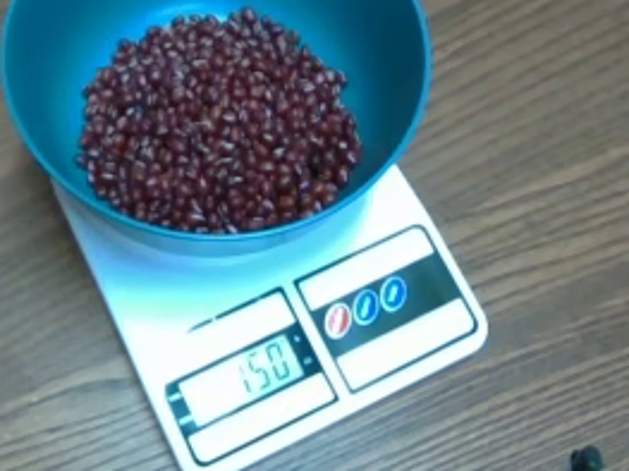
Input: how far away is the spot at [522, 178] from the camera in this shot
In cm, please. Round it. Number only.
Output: 42
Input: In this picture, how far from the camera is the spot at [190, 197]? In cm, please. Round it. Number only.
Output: 32
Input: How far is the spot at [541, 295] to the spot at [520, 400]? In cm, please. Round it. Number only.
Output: 5
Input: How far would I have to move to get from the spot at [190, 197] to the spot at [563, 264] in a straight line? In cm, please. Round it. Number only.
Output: 19
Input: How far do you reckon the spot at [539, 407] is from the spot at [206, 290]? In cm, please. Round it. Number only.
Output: 16
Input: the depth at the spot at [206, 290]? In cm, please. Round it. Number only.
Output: 35
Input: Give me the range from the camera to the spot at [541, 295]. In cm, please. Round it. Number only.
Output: 39
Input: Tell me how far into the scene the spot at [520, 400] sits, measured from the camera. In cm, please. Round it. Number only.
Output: 37
